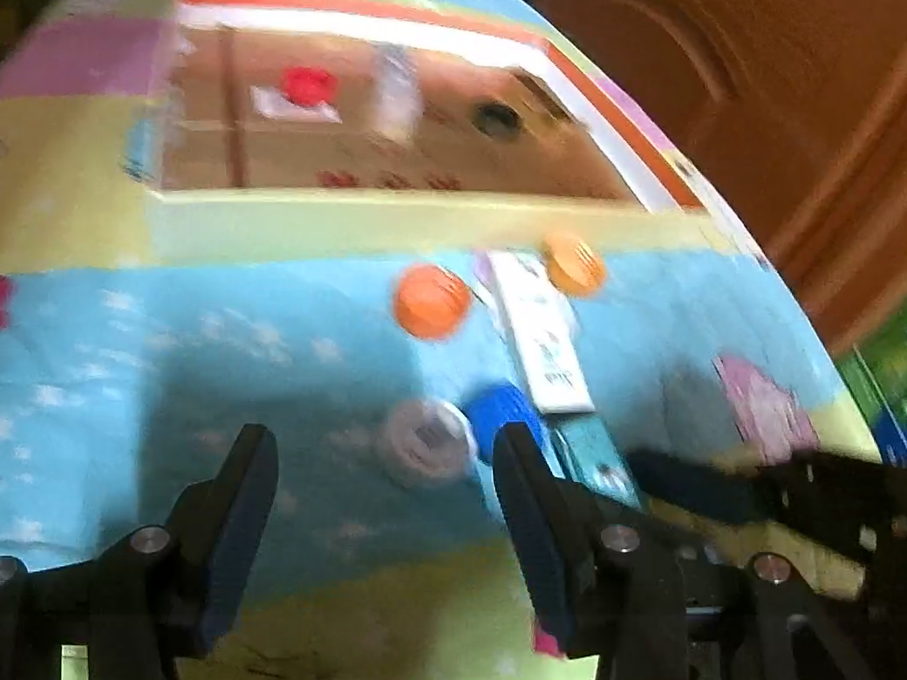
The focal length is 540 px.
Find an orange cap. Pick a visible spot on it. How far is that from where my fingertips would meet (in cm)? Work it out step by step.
Where the fingertips would meet: pixel (388, 436), depth: about 13.1 cm
Orange cap: pixel (431, 298), depth: about 20.3 cm
Ahead = object depth - fingertip depth = 20.3 - 13.1 = 7.2 cm
Right of the fingertips: about 1.6 cm
Down from the fingertips: about -3.4 cm
Straight-line distance = sqrt(ahead^2 + right^2 + down^2) = sqrt(7.2^2 + 1.6^2 + (-3.4)^2) = 8.1 cm
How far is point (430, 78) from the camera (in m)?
0.344
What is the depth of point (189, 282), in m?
0.187
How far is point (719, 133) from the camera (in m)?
0.638
